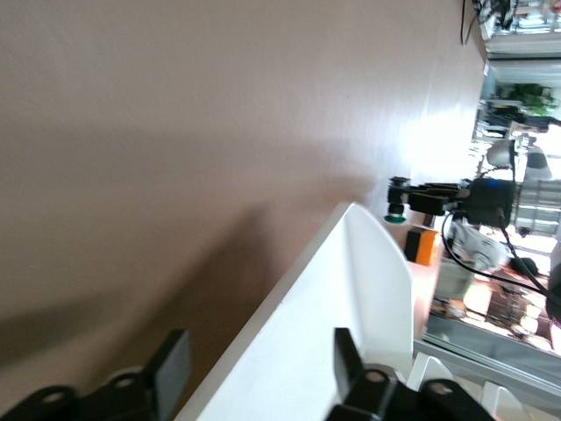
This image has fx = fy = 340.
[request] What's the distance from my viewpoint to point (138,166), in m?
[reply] 0.203
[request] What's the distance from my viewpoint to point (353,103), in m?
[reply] 0.423
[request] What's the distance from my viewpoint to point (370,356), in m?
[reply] 0.483
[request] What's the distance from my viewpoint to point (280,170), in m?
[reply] 0.325
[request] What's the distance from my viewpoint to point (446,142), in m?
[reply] 0.986
